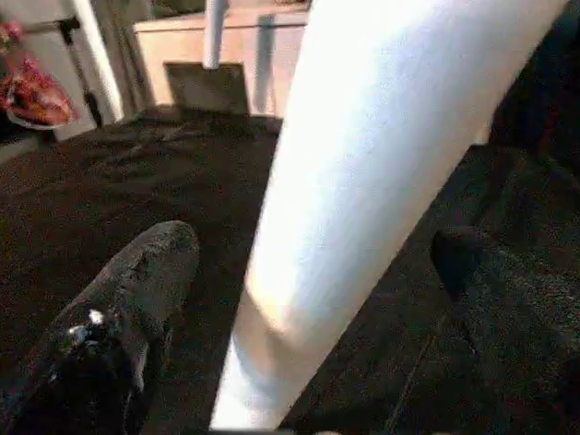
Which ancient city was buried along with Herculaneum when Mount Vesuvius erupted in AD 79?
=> Pompeii
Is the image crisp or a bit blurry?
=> Rather blurry and grainy
Between the point located at [365, 180] and point [328, 137], what's the distance? Report lengths in metres. Roughly is fine. Digits only.
=> 0.01
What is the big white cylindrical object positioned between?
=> It is between the two dark gripper fingers.
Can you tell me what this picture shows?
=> A close-up view of a long white tube or pole slanting between two dark gripper fingers, above a surface covered in dark material.
